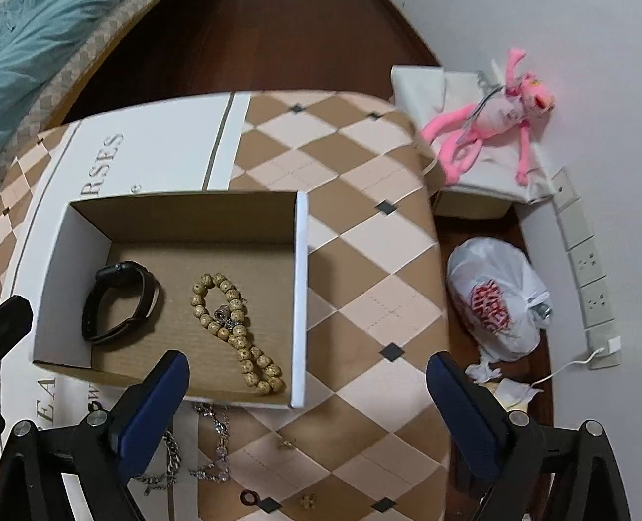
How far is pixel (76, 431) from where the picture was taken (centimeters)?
approx. 5.1 cm
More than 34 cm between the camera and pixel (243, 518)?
no
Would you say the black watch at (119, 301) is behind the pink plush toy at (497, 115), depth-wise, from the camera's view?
no
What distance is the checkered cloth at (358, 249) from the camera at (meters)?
approx. 0.240 m
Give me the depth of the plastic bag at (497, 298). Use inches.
approx. 20.1 in
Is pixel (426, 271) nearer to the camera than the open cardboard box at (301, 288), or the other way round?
the open cardboard box at (301, 288)
